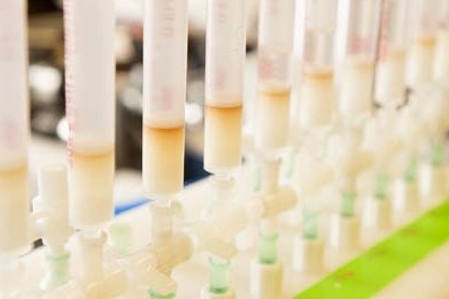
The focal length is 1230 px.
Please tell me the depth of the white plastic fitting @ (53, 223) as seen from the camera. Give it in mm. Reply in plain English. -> The white plastic fitting @ (53, 223) sits about 269 mm away.
